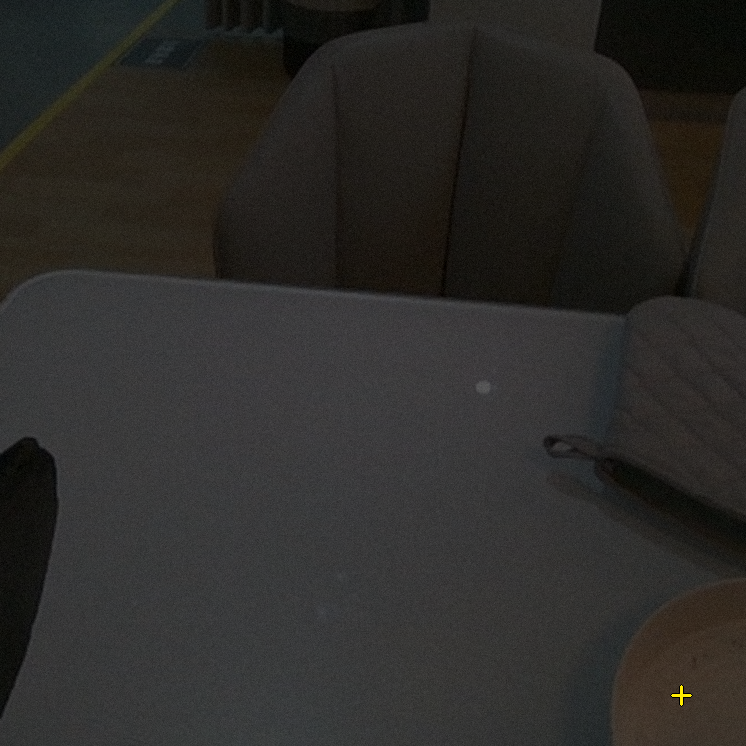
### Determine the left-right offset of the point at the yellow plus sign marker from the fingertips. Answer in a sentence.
The side-to-side move that centers the gripper on the point at the yellow plus sign marker is 6.4 in to the right.

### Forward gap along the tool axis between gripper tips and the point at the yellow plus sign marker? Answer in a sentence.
Counting only the direction the gripper points, the point at the yellow plus sign marker is ahead of the jaw tips by 8.4 in.

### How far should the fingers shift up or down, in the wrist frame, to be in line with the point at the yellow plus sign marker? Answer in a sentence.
In the wrist view, the vertical jog that puts the tool tip in line with the point at the yellow plus sign marker is 13.3 in down.

